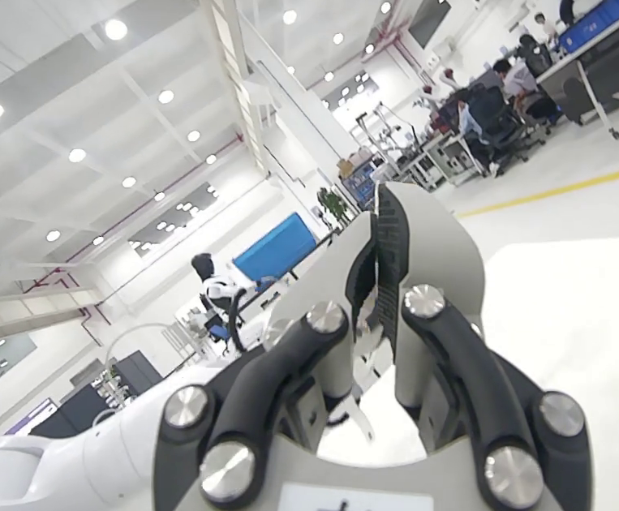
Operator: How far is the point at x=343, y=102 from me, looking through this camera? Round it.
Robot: Approx. 5.63 m.
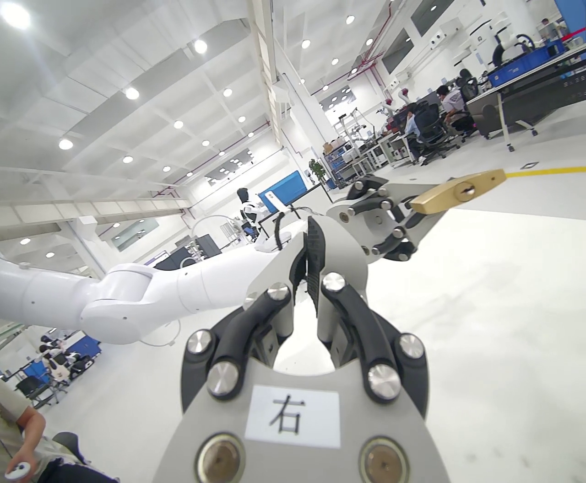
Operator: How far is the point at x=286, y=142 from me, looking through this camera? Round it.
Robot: Approx. 6.30 m.
